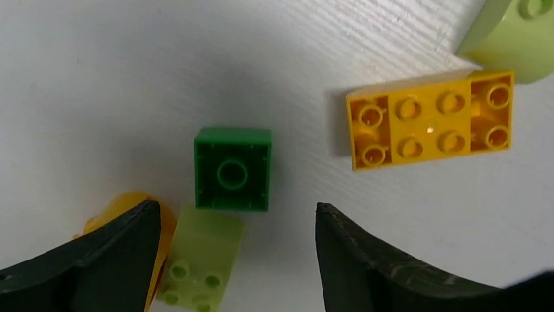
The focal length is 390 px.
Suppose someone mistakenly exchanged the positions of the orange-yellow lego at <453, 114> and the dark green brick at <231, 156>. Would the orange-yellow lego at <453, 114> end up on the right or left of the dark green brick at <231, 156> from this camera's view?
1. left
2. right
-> 1. left
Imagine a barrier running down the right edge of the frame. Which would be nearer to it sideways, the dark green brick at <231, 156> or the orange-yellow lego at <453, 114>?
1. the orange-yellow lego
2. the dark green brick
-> 1. the orange-yellow lego
